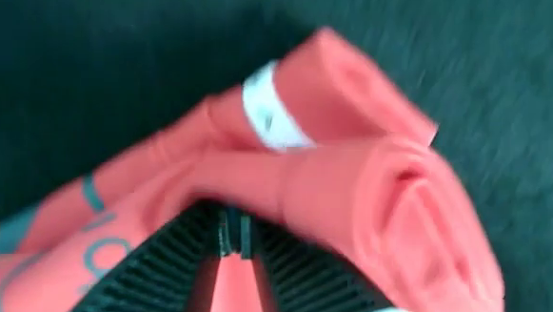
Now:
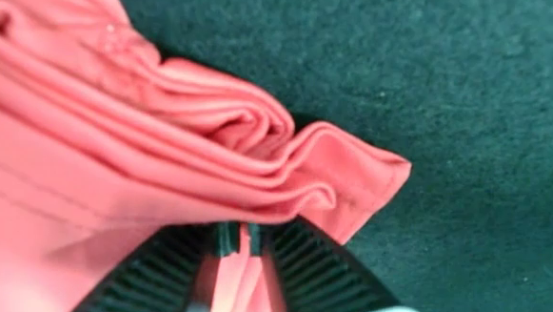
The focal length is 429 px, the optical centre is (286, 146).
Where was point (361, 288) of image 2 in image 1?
on the gripper
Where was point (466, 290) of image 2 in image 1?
out of view
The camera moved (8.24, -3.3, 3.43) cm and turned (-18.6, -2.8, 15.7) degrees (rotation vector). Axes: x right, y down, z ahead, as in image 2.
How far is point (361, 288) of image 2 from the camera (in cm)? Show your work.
In image 1: it moves with the camera, so can't triangulate
Estimated depth ~ 8.7 cm
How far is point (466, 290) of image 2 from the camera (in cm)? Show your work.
In image 1: out of view, so can't triangulate
Estimated depth ~ 15.6 cm
